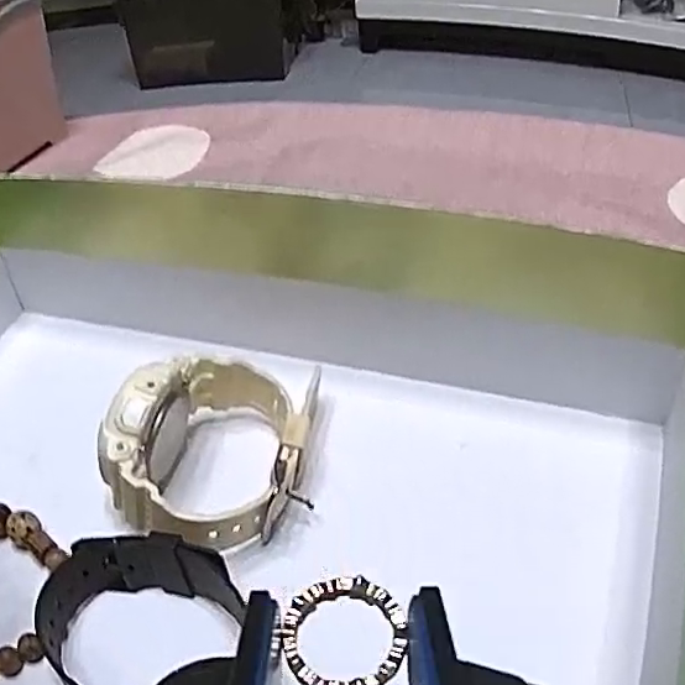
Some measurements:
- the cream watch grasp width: 6.1 centimetres.
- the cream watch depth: 21.7 centimetres.
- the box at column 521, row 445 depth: 25.0 centimetres.
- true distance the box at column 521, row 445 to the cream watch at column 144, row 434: 12.2 centimetres.
